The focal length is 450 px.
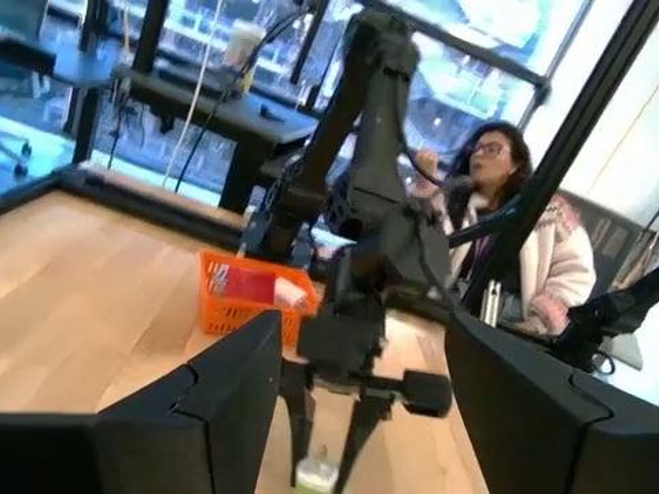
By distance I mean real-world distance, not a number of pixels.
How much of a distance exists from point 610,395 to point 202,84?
122.8cm

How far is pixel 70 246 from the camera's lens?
0.58 metres

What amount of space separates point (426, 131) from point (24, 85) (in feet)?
8.75

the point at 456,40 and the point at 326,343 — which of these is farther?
the point at 456,40

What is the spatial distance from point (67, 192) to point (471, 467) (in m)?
0.71

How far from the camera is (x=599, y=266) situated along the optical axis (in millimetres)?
1607

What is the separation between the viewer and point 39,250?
54.2 centimetres

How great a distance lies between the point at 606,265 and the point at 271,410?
1804 millimetres

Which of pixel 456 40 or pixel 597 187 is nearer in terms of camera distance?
pixel 597 187

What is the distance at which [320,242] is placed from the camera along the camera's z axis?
2.694ft

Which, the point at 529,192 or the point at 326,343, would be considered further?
the point at 529,192

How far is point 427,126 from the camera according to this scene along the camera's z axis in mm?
3479

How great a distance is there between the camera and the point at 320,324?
1.142 ft

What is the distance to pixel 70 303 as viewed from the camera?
0.48m

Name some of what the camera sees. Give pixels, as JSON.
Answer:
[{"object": "person", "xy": [496, 179]}]

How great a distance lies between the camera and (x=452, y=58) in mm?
3297

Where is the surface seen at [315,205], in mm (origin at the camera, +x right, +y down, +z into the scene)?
(-24, -66, 708)

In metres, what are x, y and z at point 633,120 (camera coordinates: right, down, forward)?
(1.869, -0.781, 2.751)
